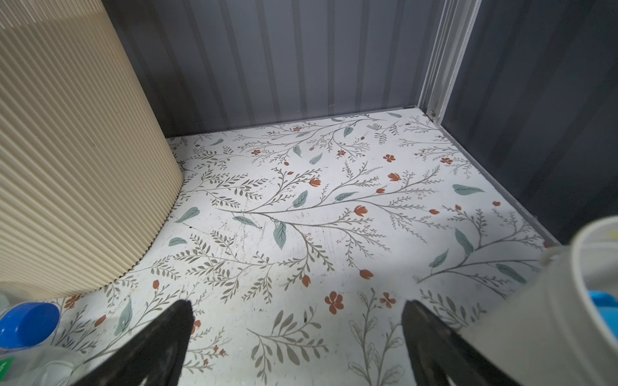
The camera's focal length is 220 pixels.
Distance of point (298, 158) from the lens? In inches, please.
roughly 13.5 inches
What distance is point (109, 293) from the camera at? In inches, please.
roughly 8.7 inches
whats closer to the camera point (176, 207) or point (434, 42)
point (176, 207)
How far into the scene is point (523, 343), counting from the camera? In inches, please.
roughly 3.9 inches
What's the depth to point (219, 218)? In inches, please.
roughly 10.9 inches
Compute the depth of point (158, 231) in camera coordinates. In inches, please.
roughly 10.7 inches
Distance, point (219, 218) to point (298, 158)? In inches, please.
roughly 5.7 inches
